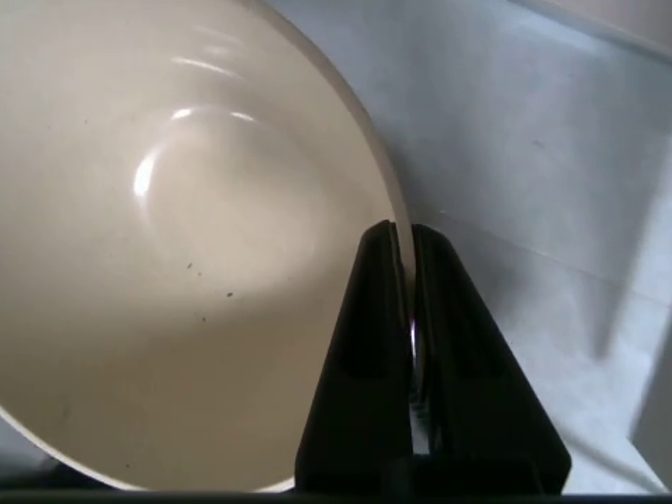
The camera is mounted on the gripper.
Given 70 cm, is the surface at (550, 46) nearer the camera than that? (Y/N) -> Y.
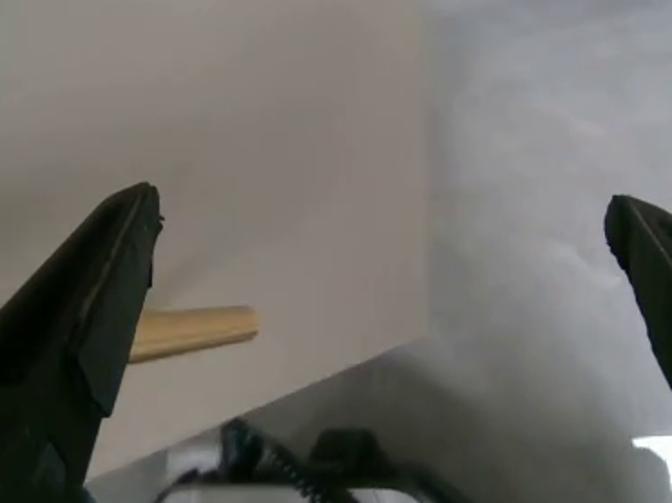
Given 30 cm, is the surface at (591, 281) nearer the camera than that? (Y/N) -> N.
